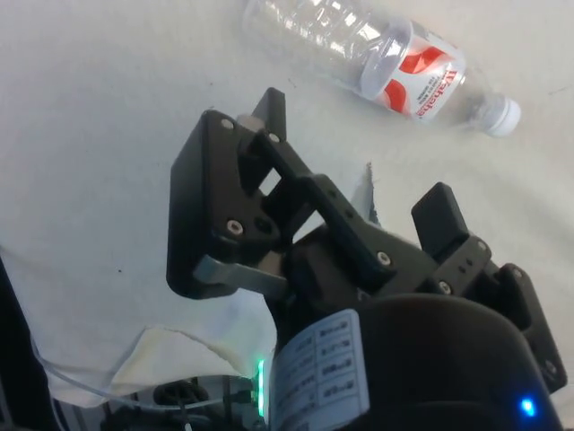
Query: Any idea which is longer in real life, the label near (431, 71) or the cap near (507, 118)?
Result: The label
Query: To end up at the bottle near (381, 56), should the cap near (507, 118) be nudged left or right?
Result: Left
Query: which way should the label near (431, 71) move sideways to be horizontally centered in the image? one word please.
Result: Left
